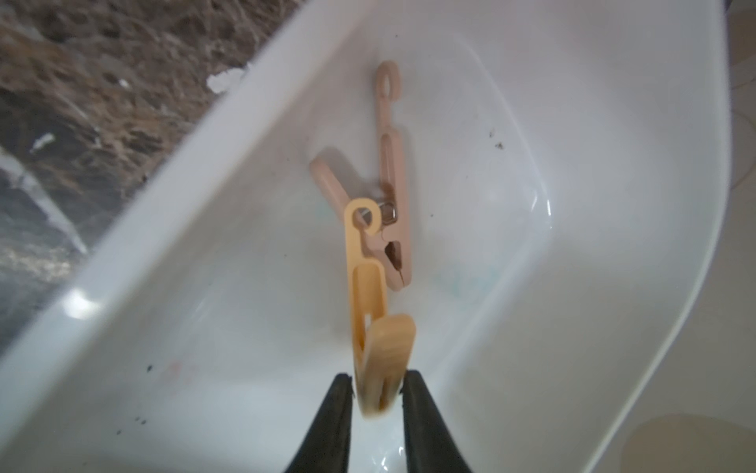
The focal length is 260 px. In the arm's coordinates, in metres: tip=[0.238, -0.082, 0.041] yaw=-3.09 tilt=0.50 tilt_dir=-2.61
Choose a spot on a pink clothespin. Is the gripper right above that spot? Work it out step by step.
Pink clothespin: pixel (387, 245)
Going straight down, the gripper lands at: (378, 385)
Offset right in the image ≈ 0.014 m
Offset up in the image ≈ 0.041 m
Image right, in the arm's axes = (cos(yaw), sin(yaw)) = (cos(-3.09), sin(-3.09)) = (-0.999, -0.052)
Image up, in the arm's axes = (-sin(yaw), cos(yaw)) = (0.052, -0.999)
Move = offset right × image right + offset up × image up = 0.014 × (-0.999, -0.052) + 0.041 × (0.052, -0.999) = (-0.012, -0.042) m
New position = tip + move = (0.238, -0.082) + (-0.012, -0.042) = (0.226, -0.124) m
Length of the move = √((-0.012)² + (-0.042)²) = 0.044 m
Lined up (within 0.02 m)? 0.044 ≥ 0.02, so no
